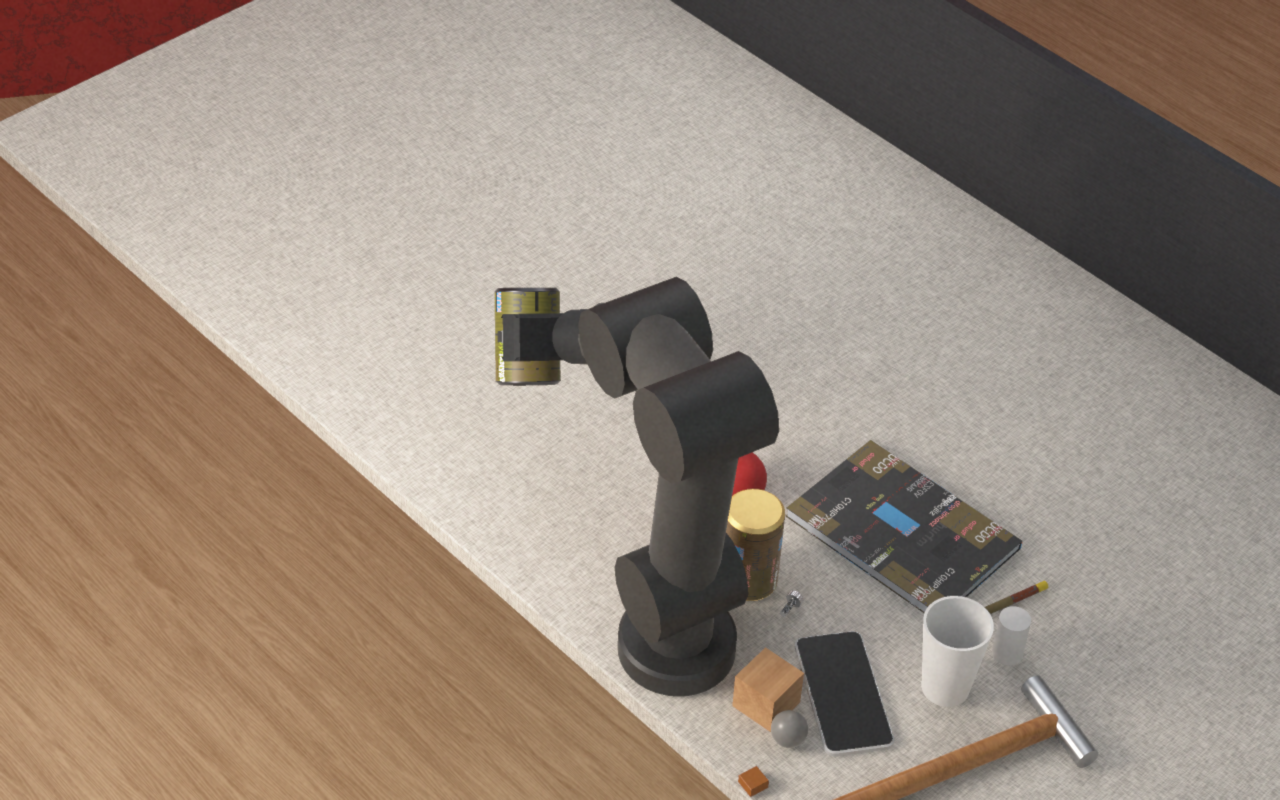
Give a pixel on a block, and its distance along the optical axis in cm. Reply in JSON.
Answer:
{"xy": [753, 781], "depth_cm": 240.8}

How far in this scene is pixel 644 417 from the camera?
2.24 metres

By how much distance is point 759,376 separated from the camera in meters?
2.22

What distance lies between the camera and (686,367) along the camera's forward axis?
7.437ft

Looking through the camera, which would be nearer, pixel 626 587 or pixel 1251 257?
pixel 626 587

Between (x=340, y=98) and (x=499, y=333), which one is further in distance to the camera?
(x=340, y=98)

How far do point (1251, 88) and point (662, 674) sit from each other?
2.78 m

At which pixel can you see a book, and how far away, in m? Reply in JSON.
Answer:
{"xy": [903, 528], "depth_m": 2.660}

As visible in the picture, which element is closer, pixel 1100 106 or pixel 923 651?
pixel 923 651

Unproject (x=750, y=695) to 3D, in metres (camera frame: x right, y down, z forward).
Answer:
(0.118, 0.315, 2.456)

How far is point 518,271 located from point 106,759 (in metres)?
1.11

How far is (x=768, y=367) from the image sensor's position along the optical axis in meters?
2.86

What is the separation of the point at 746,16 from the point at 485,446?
0.86 m

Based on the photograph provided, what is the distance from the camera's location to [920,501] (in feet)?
8.83

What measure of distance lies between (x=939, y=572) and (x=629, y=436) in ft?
1.36

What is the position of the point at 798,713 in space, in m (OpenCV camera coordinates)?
(0.168, 0.332, 2.445)

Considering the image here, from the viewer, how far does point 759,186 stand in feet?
10.18

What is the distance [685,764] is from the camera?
3.54 m

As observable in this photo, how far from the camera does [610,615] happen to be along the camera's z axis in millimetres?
2576
